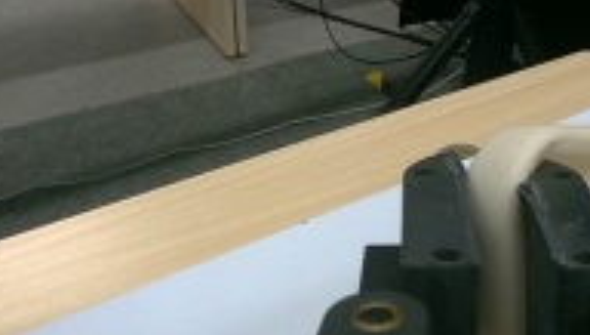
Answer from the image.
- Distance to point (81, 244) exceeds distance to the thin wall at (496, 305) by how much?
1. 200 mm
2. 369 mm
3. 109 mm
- 2
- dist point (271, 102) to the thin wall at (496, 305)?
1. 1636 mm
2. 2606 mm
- 1
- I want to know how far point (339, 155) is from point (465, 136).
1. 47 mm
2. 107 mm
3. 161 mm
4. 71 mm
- 2
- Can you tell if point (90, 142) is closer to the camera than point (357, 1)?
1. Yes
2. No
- 1
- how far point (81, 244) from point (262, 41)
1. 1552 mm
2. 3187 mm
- 1
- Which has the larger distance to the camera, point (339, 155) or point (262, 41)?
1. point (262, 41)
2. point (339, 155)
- 1
